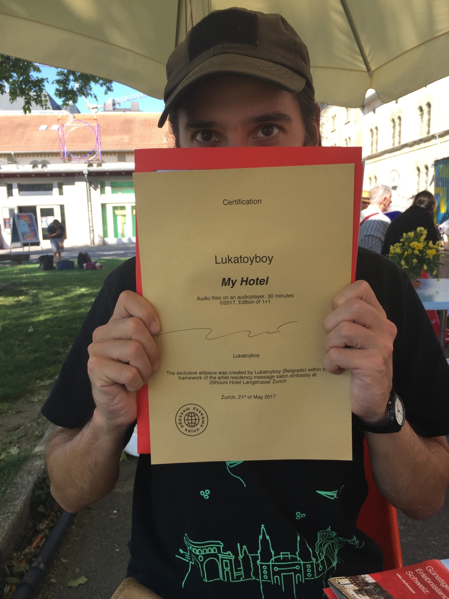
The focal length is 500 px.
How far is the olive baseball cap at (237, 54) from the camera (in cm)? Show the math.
Endpoints: (164, 91), (309, 55)
Physical size: about 17.2 cm
Size in pixels = sqrt((309 - 164)^2 + (91 - 55)^2) = 149 px
Depth = focal length * physical size / size in pixels = 500 * 17.2 / 149 = 57.7 cm
